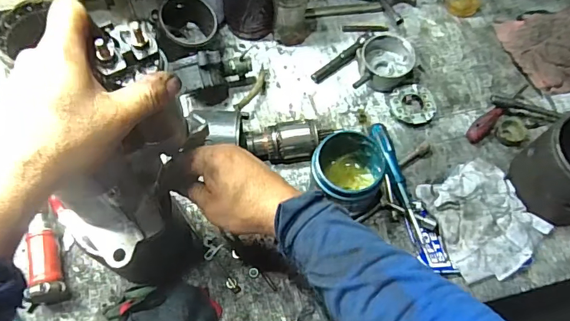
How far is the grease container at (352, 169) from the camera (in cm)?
57.1
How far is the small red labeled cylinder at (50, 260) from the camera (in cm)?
55.5
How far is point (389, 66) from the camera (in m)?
0.666
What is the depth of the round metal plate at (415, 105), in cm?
66.6
